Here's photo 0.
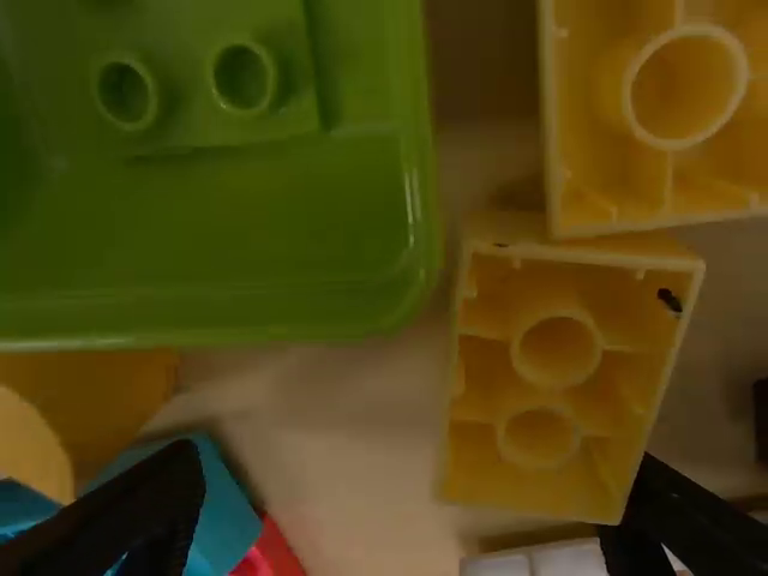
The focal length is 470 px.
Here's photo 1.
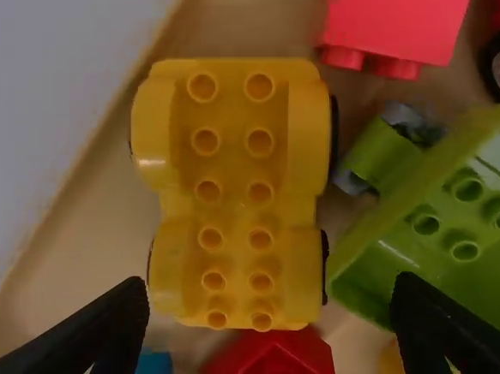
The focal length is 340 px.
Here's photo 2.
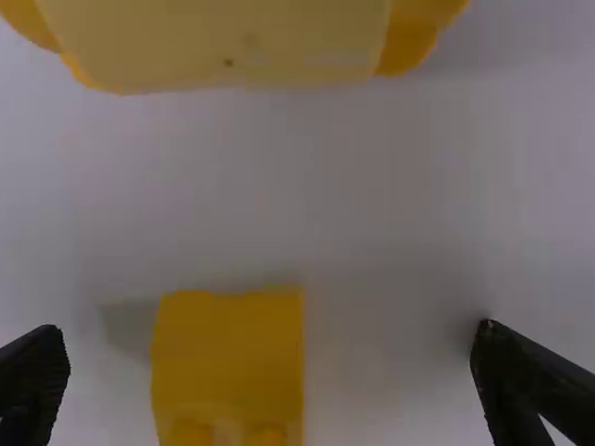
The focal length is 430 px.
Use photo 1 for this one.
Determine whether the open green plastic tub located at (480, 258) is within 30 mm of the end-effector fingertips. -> No
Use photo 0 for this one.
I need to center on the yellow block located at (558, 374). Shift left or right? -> Right
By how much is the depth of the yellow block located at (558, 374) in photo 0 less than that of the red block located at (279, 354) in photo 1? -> 61 mm
